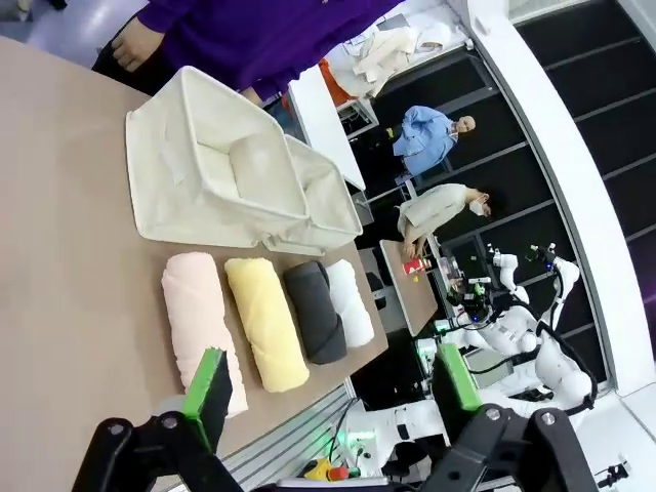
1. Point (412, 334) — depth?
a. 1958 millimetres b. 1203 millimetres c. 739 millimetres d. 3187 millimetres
a. 1958 millimetres
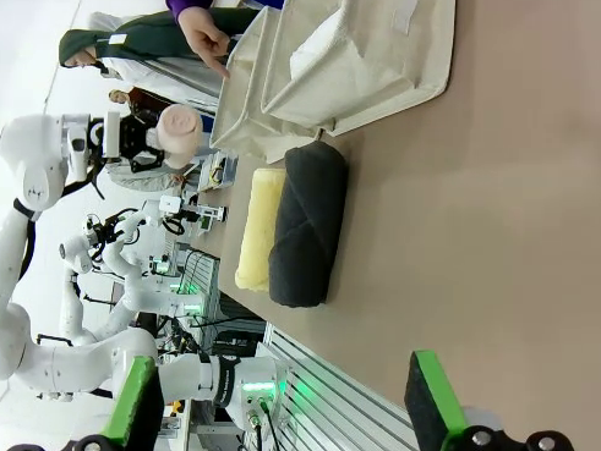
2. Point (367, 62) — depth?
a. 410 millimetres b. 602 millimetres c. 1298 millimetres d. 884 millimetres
a. 410 millimetres
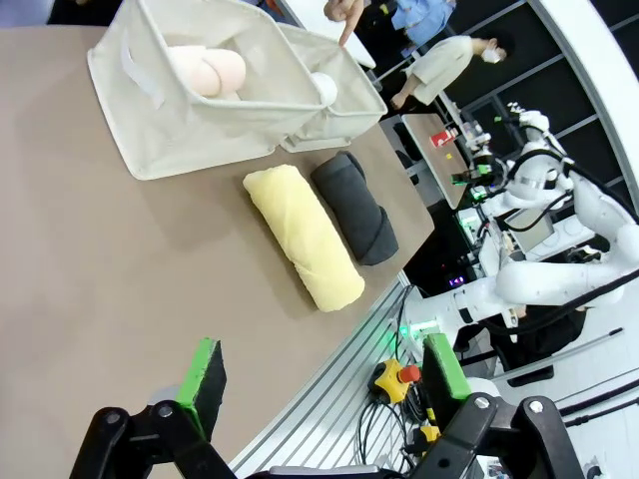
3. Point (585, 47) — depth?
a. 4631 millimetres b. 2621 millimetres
b. 2621 millimetres
